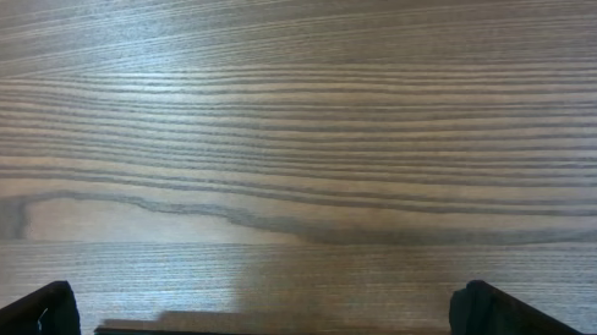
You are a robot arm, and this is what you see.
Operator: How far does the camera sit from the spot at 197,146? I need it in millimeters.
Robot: 334 mm
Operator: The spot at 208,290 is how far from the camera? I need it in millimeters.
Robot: 347 mm
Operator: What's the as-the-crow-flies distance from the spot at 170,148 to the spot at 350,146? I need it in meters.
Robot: 0.152 m
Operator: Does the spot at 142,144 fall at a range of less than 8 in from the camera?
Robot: No
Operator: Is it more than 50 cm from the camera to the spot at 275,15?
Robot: No
